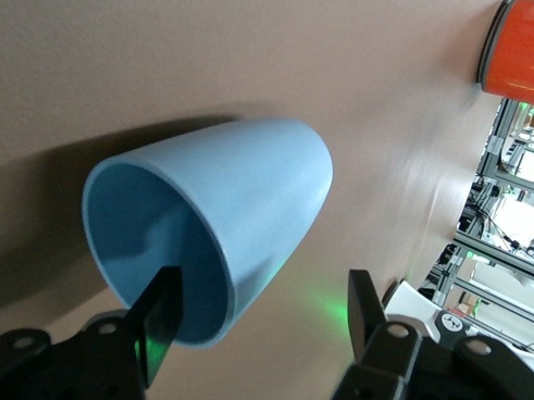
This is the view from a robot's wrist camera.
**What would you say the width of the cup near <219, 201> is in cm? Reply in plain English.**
The cup near <219, 201> is roughly 10.0 centimetres across.

